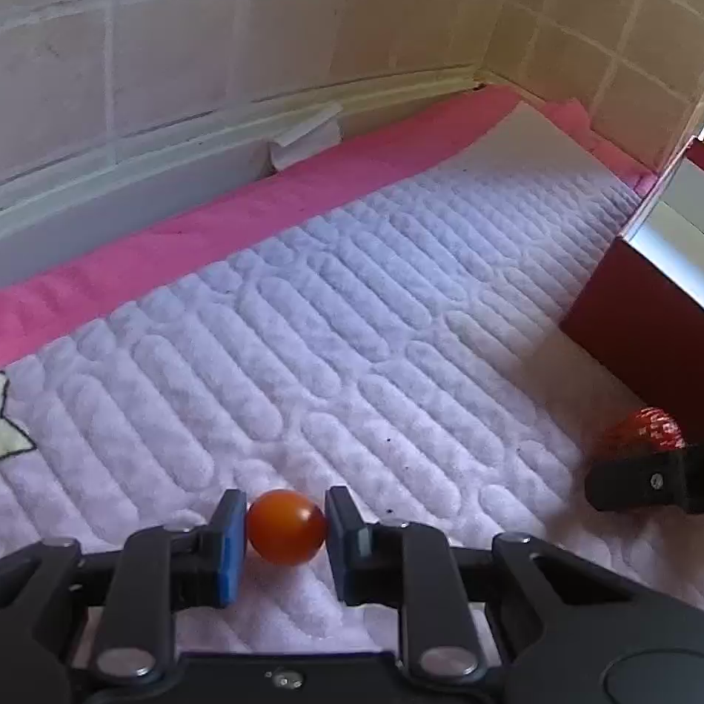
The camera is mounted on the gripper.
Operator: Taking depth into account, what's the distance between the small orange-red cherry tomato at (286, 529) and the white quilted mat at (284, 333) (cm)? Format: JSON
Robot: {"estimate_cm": 10.1}
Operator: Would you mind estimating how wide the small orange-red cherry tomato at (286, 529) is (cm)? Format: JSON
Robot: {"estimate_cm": 2.1}
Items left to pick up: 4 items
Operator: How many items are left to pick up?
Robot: There are 4 items left to pick up.
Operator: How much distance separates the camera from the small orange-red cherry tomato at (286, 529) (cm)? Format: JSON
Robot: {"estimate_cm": 13.4}
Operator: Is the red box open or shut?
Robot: The red box is open at the top.
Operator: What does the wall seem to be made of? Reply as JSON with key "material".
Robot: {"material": "ceramic tile"}
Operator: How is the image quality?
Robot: Soft and slightly grainy
